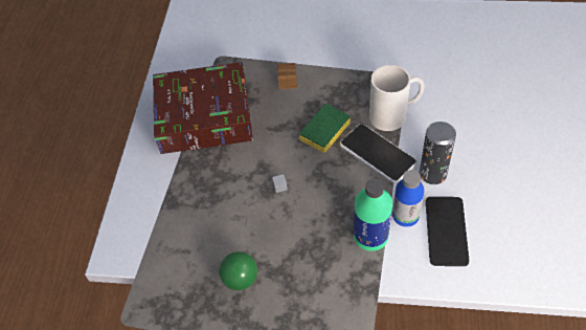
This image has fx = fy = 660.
Need depth of the ball at (238, 270) from the camera. Report lengths in metres. Format: JSON
=> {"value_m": 1.12}
Need depth of pixel (583, 154) from the camera. Report lengths in metres. Format: JSON
=> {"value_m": 1.29}
Need depth of the bottle at (408, 199) from the camera. Report lengths in metres. Format: JSON
=> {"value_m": 1.15}
Need depth of pixel (409, 100) from the camera. Report lengths in metres. Format: JSON
=> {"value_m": 1.36}
Need depth of the box at (201, 108) from the camera. Report lengths in metres. Format: JSON
=> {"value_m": 1.33}
Need depth of the block at (287, 75) from the camera. Report lengths in metres. Format: JSON
=> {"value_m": 1.40}
